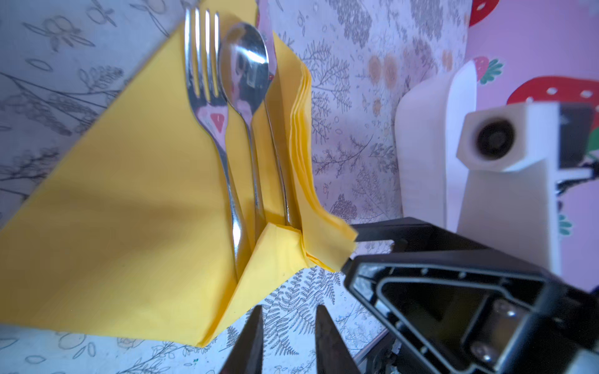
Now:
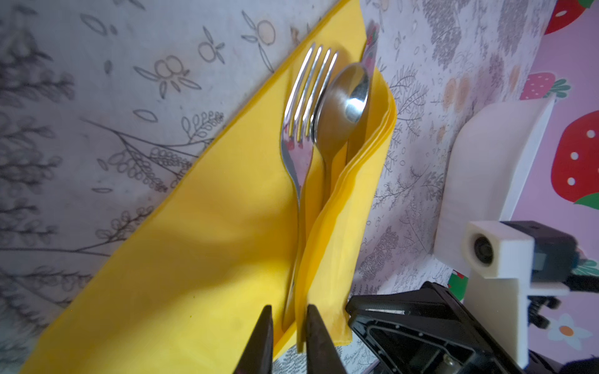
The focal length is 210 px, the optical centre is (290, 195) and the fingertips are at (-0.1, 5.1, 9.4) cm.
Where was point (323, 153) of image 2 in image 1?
[239, 112]
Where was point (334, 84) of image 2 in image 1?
[227, 40]
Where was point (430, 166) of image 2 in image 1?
[374, 137]
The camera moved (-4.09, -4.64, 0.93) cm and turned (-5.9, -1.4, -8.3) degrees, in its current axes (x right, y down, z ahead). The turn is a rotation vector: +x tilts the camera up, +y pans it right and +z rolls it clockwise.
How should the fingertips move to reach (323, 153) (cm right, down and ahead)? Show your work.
Same point in image 1: (239, 112)
Lens distortion: small
Without the rotation = (239, 112) rotated by (5.9, 1.4, 8.3) degrees = (257, 80)
Shift in y = 80 - 153 = -73 px
Pixels from centre = 80 - 195 = -115 px
Depth = (focal length * move down - pixels from centre * move ahead) / shift = (210 * (-4.64) - (-115) * 0.93) / (-73) = (-974.4 - (-106.95)) / (-73) = -867.45 / (-73) = 11.9 cm
Right of the camera = (x - centre x) * depth / focal length = (323 - 290) * 11.9 / 210 = 1.9 cm
Down from the camera = (y - centre y) * depth / focal length = (153 - 195) * 11.9 / 210 = -2.4 cm
From the fingertips = (right, down, depth) - fingertips = (1.9, -2.4, 11.9) - (-0.1, 5.1, 9.4) = (2.0, -7.5, 2.5) cm
Between the fingers? no
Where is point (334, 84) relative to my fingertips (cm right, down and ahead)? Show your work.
Same point in image 1: (227, 40)
Lens distortion: small
Without the rotation = (227, 40) rotated by (5.9, 1.4, 8.3) degrees = (254, -3)
Shift in y = -3 - 84 = -87 px
Pixels from centre = -3 - 195 = -198 px
Depth = (focal length * move down - pixels from centre * move ahead) / shift = (210 * (-4.64) - (-198) * 0.93) / (-87) = (-974.4 - (-184.14)) / (-87) = -790.26 / (-87) = 9.1 cm
Right of the camera: about 1.9 cm
Down from the camera: about -4.5 cm
From the fingertips = (right, down, depth) - fingertips = (1.9, -4.5, 9.1) - (-0.1, 5.1, 9.4) = (2.0, -9.6, -0.3) cm
Between the fingers? no
